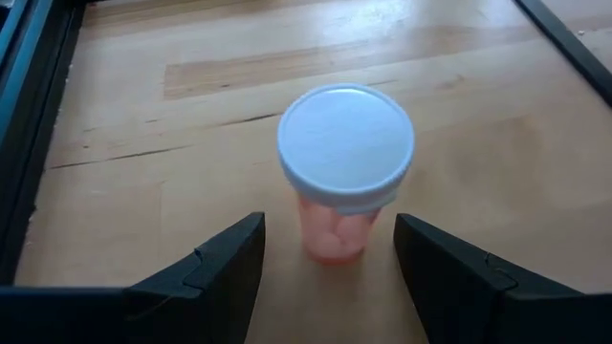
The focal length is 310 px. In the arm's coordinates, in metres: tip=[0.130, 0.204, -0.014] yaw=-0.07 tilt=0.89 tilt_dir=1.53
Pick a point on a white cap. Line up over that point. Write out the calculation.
White cap: at (344, 142)
Where the gripper would land: (336, 228)
Error right in the picture ≈ -0.001 m
Error up in the picture ≈ -0.005 m, after correcting for the viewing angle (in raw pixels, the point is above the landing spot)
Picture right, in the arm's axes = (cos(yaw), sin(yaw)) = (cos(-0.07), sin(-0.07)) = (0.998, -0.070)
Picture up, in the arm's axes = (-sin(yaw), cos(yaw)) = (0.070, 0.998)
Move = error right × picture right + error up × picture up = -0.001 × (0.998, -0.070) + (-0.005) × (0.070, 0.998) = (-0.001, -0.005) m
Goal = tip + move = (0.130, 0.204) + (-0.001, -0.005) = (0.129, 0.199) m
Distance to move = √((-0.001)² + (-0.005)²) = 0.005 m
Lined up already (within 0.02 m)? 0.005 < 0.02, so yes
